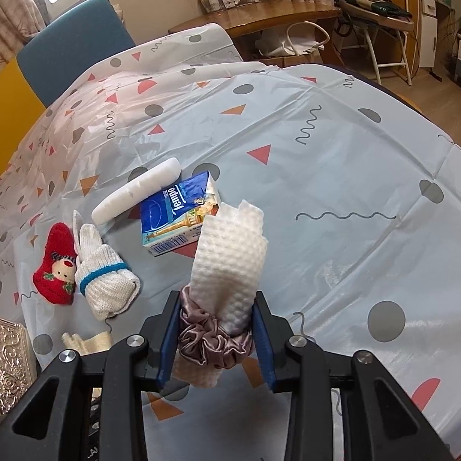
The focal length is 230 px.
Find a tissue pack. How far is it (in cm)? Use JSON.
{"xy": [174, 214], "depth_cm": 19.1}
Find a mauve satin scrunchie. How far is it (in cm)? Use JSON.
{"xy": [205, 343], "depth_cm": 8.8}
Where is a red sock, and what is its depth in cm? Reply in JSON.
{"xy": [55, 275], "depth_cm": 21.9}
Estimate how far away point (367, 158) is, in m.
0.181
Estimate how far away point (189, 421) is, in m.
0.135
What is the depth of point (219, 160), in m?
0.238
